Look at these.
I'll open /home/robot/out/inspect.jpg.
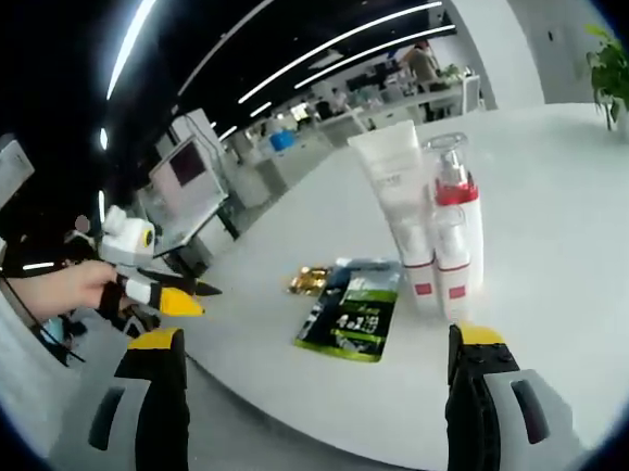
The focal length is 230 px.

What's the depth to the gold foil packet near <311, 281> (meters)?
0.365

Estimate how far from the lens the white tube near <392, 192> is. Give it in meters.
0.193

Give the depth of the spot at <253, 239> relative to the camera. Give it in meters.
0.657

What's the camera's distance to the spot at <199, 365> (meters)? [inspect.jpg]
0.305

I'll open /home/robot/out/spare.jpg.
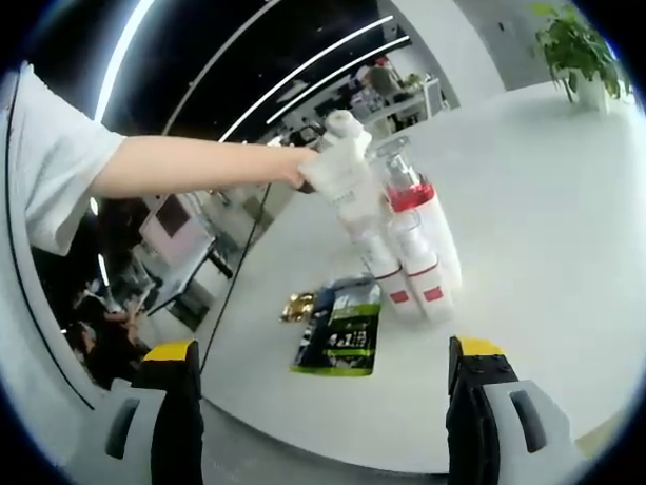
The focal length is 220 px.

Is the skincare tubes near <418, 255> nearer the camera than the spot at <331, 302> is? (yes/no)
yes

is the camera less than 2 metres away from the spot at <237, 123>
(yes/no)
no

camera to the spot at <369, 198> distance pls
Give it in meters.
0.190

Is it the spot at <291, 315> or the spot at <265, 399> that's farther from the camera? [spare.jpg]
spot at <291, 315>

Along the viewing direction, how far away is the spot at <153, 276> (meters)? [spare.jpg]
1.206

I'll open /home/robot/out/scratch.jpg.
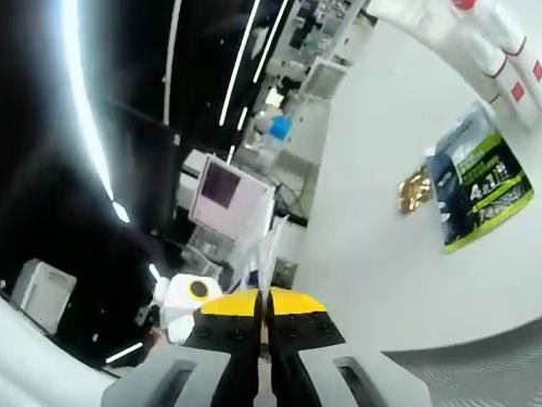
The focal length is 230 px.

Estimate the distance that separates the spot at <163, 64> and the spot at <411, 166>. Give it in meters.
3.175

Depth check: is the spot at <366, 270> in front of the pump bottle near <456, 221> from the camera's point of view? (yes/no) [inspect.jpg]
no

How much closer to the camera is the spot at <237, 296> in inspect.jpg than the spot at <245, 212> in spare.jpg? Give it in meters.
3.194

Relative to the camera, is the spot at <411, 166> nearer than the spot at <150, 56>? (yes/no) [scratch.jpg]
yes

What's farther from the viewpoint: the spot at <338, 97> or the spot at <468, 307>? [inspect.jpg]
spot at <338, 97>

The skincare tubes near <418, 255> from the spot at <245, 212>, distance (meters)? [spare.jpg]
3.779

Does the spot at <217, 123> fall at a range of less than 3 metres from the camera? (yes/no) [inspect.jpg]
no

